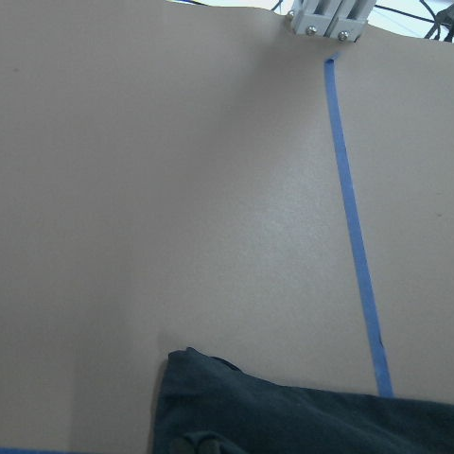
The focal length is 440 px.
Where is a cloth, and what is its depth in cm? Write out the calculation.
Pixel: (215, 409)
Edges: (158, 401), (415, 401)
Span in pixels = 415 - 158 = 257 px
True span: about 16.1 cm
Distance from the camera = focal length * true span / span in pixels = 440 * 16.1 / 257 = 27.6 cm
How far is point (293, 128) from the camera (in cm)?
37.4
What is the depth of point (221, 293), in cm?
29.7
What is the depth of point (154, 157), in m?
0.345
